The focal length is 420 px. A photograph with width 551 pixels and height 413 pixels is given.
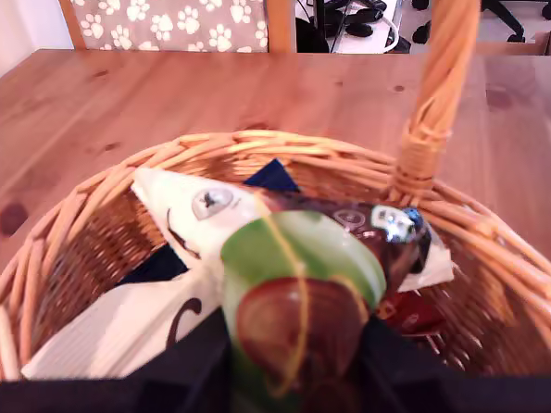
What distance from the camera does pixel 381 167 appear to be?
185mm

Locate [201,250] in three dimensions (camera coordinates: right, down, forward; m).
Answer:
(-0.020, 0.012, 0.113)

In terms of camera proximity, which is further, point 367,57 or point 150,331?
point 367,57

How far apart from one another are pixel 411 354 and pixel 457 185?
0.267m

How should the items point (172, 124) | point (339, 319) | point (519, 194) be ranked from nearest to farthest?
point (339, 319), point (519, 194), point (172, 124)

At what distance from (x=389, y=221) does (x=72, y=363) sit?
0.304 feet

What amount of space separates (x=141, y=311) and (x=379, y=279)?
64 mm

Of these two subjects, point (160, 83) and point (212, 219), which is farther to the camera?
point (160, 83)

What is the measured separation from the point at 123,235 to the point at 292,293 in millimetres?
144

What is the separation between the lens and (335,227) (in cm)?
10.4

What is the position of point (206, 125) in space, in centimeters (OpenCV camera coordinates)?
(-6.9, -8.2, 42.4)

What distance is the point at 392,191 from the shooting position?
0.172 m

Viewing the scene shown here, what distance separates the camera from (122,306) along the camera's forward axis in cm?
11.9

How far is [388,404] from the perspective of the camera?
0.077 meters

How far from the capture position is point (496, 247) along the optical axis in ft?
0.482

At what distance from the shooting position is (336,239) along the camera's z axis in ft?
0.328

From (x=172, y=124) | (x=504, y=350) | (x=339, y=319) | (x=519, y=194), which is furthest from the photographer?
(x=172, y=124)

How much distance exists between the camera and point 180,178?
0.460 ft

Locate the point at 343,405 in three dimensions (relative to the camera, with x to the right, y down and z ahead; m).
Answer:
(0.014, 0.041, 0.086)

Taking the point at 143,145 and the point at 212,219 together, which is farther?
the point at 143,145

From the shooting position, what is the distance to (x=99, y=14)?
555 mm

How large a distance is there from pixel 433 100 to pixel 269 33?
16.77 inches

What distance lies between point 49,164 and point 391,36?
45.28 inches
